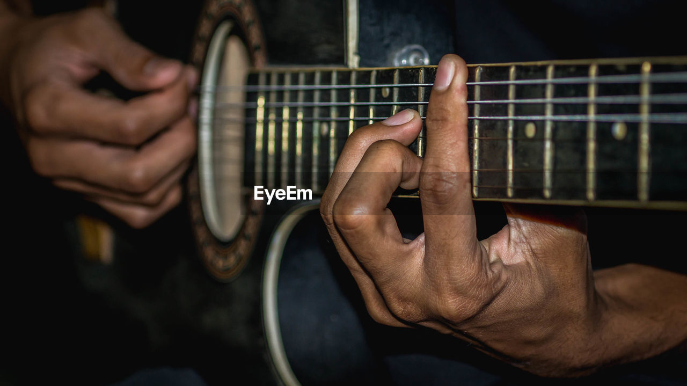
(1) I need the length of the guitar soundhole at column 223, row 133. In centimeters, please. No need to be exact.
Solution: Around 10cm
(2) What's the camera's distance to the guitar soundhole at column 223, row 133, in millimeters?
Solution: Around 274mm
